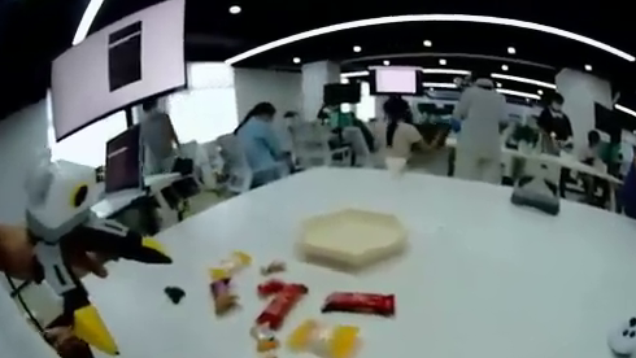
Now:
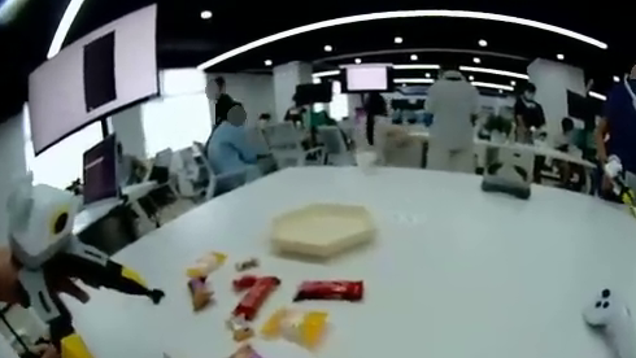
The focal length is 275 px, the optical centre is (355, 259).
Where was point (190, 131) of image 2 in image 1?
[216, 125]
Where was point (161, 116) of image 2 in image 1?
[188, 108]
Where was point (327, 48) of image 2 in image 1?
[356, 49]
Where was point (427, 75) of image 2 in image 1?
[455, 81]
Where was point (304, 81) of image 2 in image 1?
[332, 80]
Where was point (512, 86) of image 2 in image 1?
[539, 95]
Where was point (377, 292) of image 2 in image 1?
[406, 304]
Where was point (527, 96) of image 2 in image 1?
[555, 106]
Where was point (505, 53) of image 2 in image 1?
[533, 62]
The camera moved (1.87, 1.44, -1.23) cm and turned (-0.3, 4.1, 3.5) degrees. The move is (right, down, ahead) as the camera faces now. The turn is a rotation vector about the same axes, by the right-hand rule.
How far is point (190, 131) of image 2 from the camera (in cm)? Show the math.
Same point in image 1: (216, 125)
Lens distortion: too large to triangulate
Depth ≈ 418.0 cm
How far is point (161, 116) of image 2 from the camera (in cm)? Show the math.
Same point in image 1: (188, 108)
Lens distortion: too large to triangulate
Depth ≈ 355.0 cm
